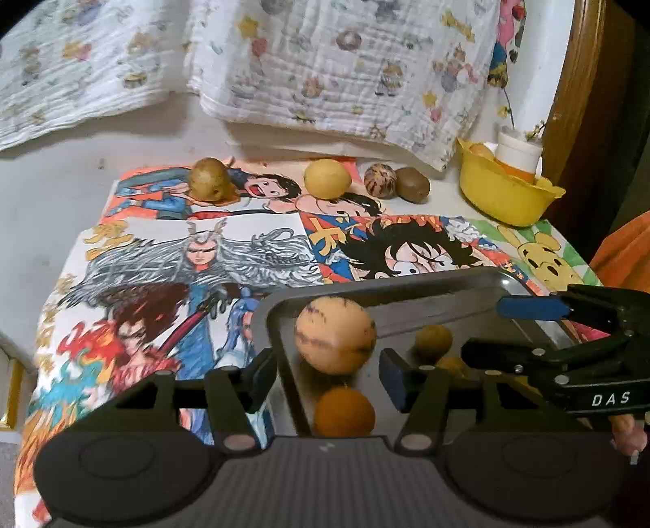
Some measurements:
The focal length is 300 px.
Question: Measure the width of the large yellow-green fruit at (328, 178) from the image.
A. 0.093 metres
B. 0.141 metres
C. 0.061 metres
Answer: C. 0.061 metres

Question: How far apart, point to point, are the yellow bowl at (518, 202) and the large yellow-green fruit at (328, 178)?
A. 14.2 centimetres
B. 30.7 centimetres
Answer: B. 30.7 centimetres

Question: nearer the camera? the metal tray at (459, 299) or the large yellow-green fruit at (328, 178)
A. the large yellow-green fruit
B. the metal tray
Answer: B. the metal tray

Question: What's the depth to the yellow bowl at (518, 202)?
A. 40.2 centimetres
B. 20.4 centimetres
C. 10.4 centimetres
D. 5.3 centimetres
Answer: A. 40.2 centimetres

